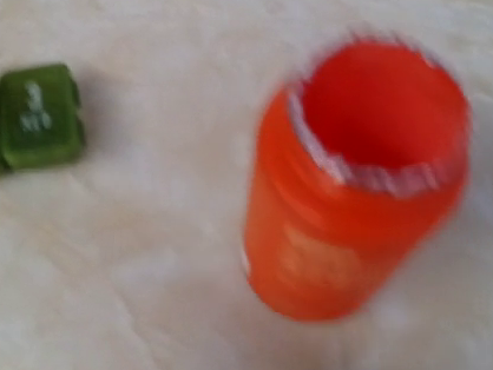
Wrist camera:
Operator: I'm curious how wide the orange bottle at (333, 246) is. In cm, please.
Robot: 4.7
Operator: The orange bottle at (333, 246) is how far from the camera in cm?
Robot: 13.6
